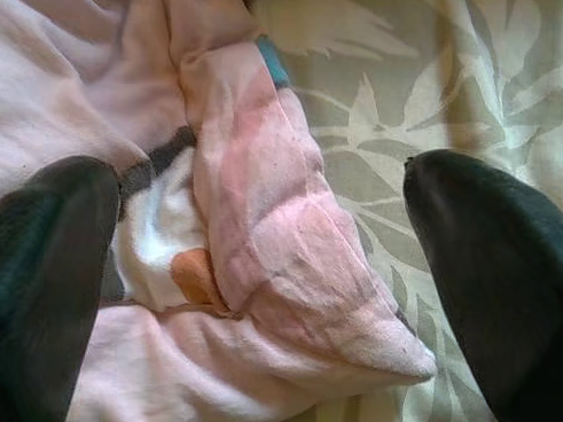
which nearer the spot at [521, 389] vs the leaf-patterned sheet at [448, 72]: the spot at [521, 389]
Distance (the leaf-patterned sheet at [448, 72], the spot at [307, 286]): 11.2 centimeters
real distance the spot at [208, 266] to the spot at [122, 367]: 4.0 centimeters
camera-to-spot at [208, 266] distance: 14.8 centimeters
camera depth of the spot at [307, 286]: 13.5 centimeters
